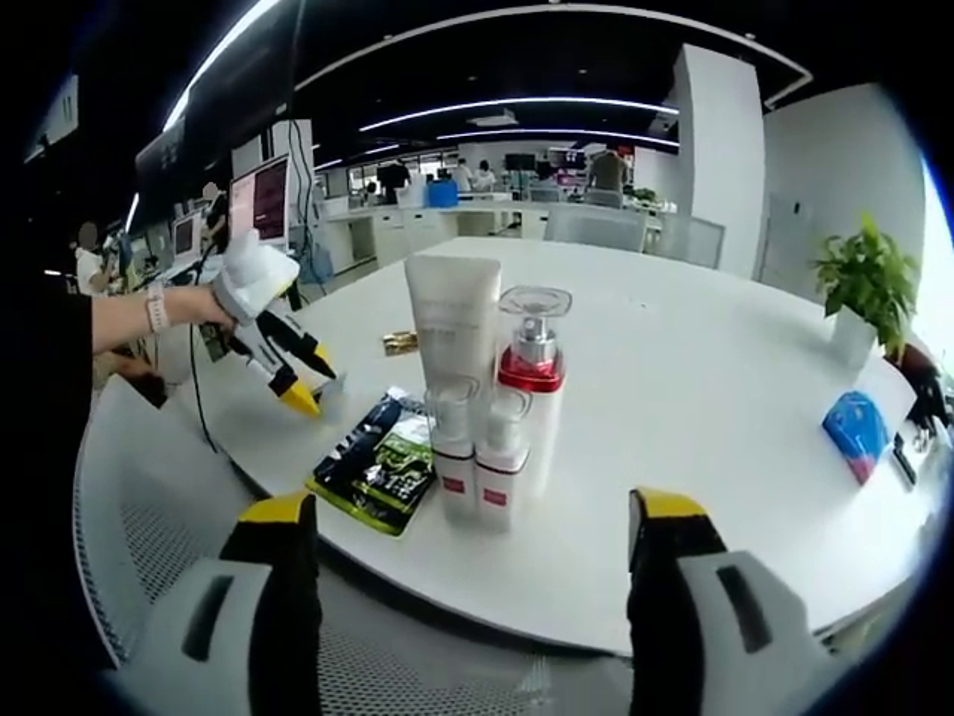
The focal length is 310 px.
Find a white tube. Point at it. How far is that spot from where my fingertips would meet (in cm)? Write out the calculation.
Where the fingertips would meet: at (500, 485), depth ≈ 12.8 cm
White tube: at (455, 291), depth ≈ 16.7 cm
Ahead = object depth - fingertip depth = 16.7 - 12.8 = 3.9 cm
Right of the fingertips ≈ -2.1 cm
Down from the fingertips ≈ -9.1 cm
Total distance = sqrt(ahead^2 + right^2 + down^2) = sqrt(3.9^2 + (-2.1)^2 + (-9.1)^2) = 10.1 cm
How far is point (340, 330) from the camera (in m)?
0.528
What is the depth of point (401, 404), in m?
0.341
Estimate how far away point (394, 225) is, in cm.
283.0
